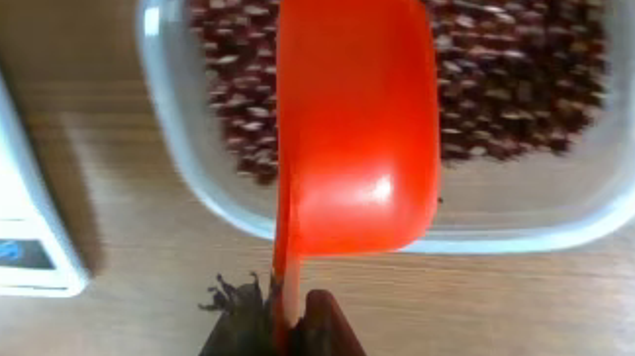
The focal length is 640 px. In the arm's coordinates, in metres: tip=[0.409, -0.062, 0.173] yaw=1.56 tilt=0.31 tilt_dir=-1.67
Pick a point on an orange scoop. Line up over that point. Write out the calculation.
Orange scoop: at (359, 96)
Spot straight below the gripper: (325, 247)
Error right in the image ≈ 0.003 m
Error up in the image ≈ 0.026 m
Image right, in the arm's axes = (cos(yaw), sin(yaw)) = (cos(1.56), sin(1.56)) = (0.011, 1.000)
Image up, in the arm's axes = (-sin(yaw), cos(yaw)) = (-1.000, 0.011)
Move = error right × image right + error up × image up = 0.003 × (0.011, 1.000) + 0.026 × (-1.000, 0.011) = (-0.026, 0.003) m
Goal = tip + move = (0.409, -0.062) + (-0.026, 0.003) = (0.383, -0.059) m
Distance to move = √((-0.026)² + 0.003²) = 0.026 m
Already lined up (within 0.02 m)? 0.026 ≥ 0.02, so no
